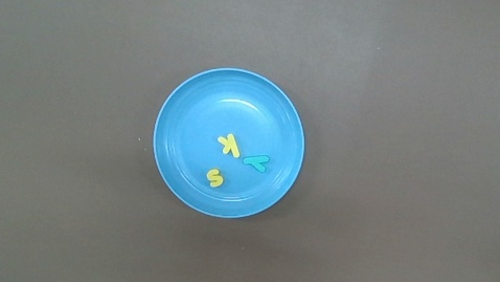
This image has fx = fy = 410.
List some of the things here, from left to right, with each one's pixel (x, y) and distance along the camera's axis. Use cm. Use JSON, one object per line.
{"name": "yellow letter", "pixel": [213, 176], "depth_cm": 55.7}
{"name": "blue plate", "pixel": [228, 143], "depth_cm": 55.0}
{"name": "yellow letter", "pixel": [230, 145], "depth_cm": 55.0}

